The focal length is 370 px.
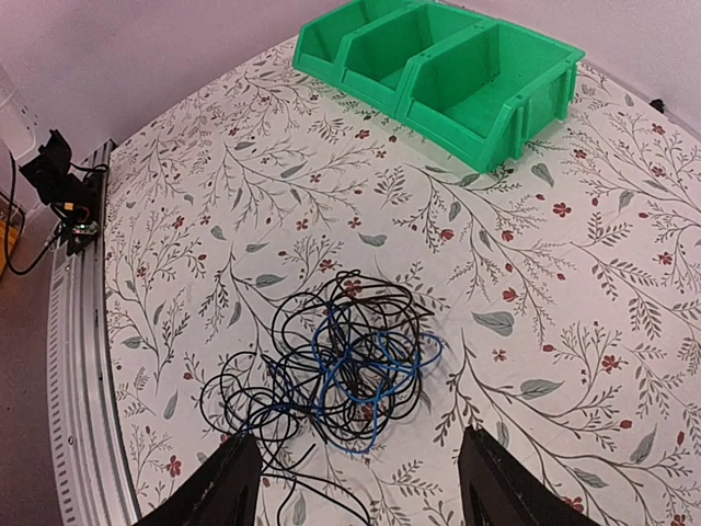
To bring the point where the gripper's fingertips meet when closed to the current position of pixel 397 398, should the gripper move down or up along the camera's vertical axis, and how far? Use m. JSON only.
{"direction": "down", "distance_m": 0.047}

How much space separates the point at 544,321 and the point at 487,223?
3.99 inches

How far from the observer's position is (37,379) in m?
0.366

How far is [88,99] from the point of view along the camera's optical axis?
1.902 feet

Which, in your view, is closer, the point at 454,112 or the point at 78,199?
the point at 454,112

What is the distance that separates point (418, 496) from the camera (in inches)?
8.50

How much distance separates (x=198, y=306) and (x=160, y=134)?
407 millimetres

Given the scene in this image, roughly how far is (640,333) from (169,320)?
431 mm

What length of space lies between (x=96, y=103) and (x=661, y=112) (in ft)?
3.152

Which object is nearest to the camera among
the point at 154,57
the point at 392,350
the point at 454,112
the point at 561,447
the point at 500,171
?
the point at 561,447

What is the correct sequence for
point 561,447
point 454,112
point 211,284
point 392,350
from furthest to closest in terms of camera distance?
point 454,112 > point 211,284 > point 392,350 > point 561,447

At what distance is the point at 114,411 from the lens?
0.313 meters

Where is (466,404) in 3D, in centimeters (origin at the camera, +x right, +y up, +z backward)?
(8.0, -10.1, -24.1)

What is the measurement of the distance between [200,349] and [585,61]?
620 millimetres

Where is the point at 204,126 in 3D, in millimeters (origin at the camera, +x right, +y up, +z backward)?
(-238, 215, -544)

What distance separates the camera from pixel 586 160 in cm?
31.6

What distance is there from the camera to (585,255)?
27.0 centimetres

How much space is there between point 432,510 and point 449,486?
0.021 metres

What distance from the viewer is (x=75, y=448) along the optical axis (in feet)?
0.975

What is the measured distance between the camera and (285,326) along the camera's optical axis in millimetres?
314

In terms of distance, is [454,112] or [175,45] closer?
[454,112]

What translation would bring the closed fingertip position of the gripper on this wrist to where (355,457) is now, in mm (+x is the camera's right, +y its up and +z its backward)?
(1, -88, -149)

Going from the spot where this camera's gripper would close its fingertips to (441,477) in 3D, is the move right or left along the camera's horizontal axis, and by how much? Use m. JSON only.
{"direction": "right", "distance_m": 0.059}

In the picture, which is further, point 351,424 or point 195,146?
point 195,146

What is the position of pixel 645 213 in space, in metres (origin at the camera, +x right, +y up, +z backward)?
(0.271, 0.044, -0.270)

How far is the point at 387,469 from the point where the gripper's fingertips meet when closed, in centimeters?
16.8

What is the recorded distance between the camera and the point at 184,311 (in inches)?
13.94
